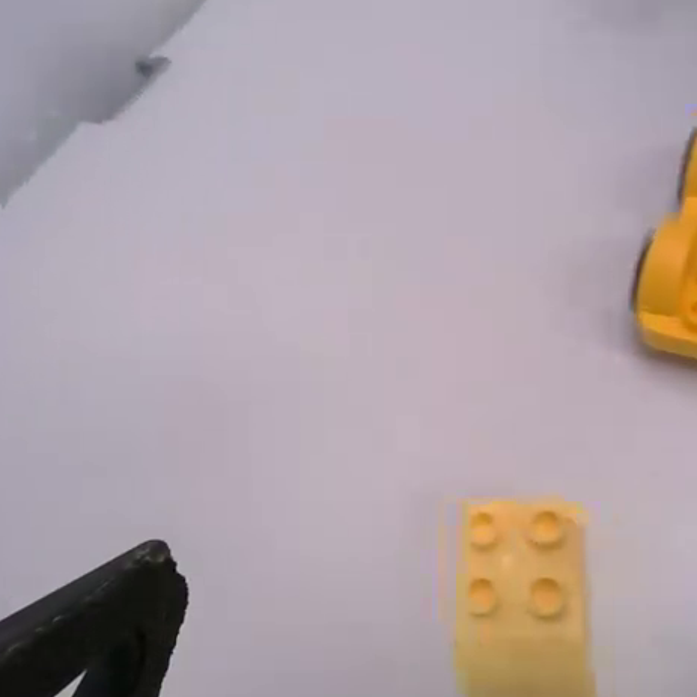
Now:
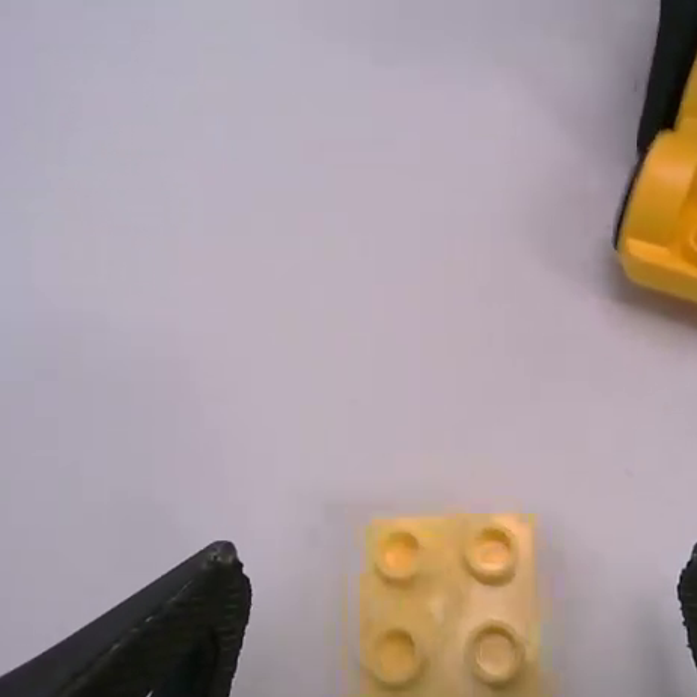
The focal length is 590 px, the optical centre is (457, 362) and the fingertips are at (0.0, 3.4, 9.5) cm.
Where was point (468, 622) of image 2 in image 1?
[529, 575]
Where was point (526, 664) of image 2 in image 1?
[567, 604]
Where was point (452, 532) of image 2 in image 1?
[518, 513]
